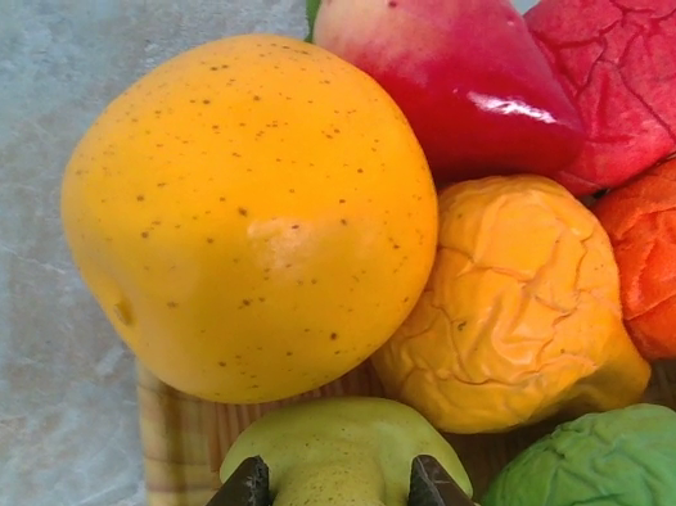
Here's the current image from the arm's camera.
Q: A scan reads the image's pixels row by row starting from the bottom. Which does it reach first, the red fruit at x=437, y=71 or the yellow fruit at x=251, y=212?
A: The yellow fruit
Q: To stop the yellow fruit at x=251, y=212 from being pushed sideways into the red fruit at x=437, y=71, which side of the yellow fruit at x=251, y=212 should a stopper go on, left or right, as the camera sees it?
A: Right
Q: Would the round tan wooden plate at x=180, y=437 have to move leftward in the picture to reach its centre?
A: No
Q: Packing a shelf left to right in the order shown in the photo, does the red fruit at x=437, y=71 go in before or after the yellow fruit at x=251, y=212?
A: After
